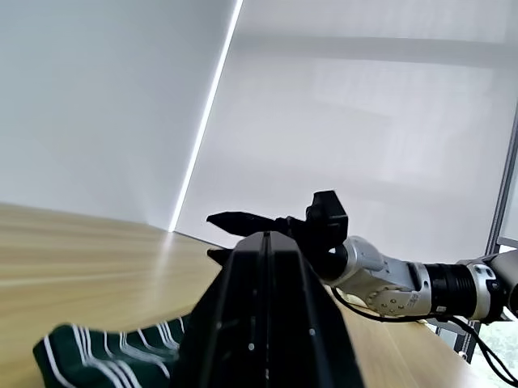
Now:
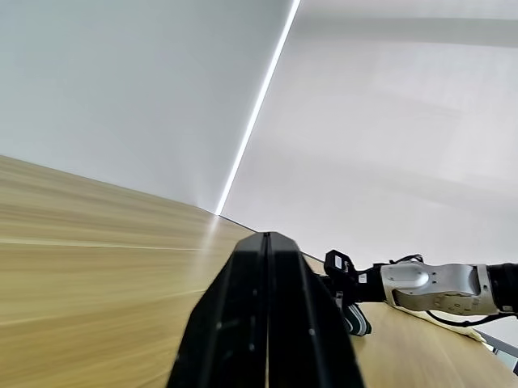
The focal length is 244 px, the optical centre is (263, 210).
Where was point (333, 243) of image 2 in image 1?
hidden
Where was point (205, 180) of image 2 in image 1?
[155, 196]
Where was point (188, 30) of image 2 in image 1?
[122, 42]
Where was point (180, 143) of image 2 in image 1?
[123, 159]
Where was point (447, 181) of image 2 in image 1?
[383, 182]
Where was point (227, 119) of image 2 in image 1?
[173, 131]
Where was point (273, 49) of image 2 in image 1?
[216, 61]
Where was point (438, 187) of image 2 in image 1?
[376, 188]
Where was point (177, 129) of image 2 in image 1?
[118, 145]
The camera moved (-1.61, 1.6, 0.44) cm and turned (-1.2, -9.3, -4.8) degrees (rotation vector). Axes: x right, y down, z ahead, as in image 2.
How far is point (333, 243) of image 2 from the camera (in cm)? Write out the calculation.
Same point in image 1: hidden, so can't triangulate
Depth ≈ 82.4 cm
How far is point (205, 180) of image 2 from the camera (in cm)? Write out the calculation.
Same point in image 1: (155, 196)
Lens distortion: small
With the camera's turn undone = (155, 196) rotated by (1.2, 9.3, 4.8) degrees = (201, 185)
Disparity in y = 185 - 180 = 5 px, too small to triangulate
Depth ≈ 92.4 cm
